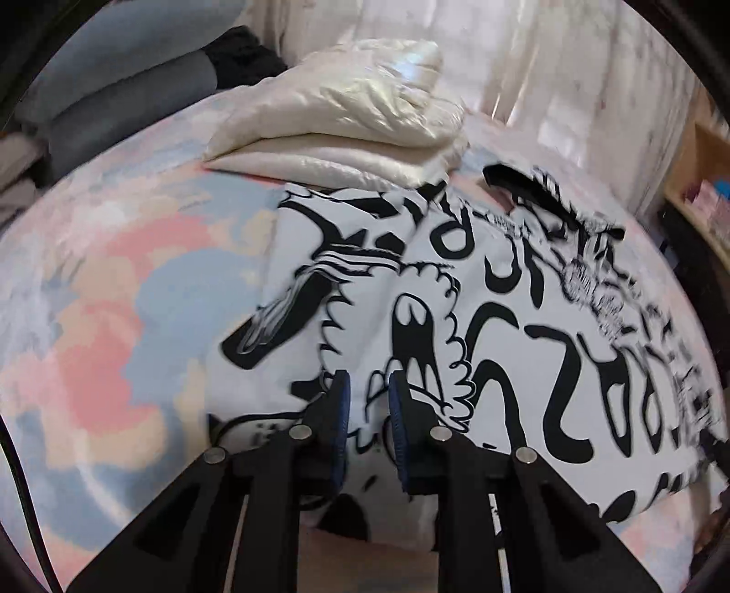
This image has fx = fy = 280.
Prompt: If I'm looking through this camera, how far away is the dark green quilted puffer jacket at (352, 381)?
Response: No dark green quilted puffer jacket in view, so I can't say.

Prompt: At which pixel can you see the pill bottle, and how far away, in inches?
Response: This image doesn't seem to have a pill bottle in it.

Prompt: Give the pixel coordinates of a folded cream puffer jacket.
Response: (346, 123)

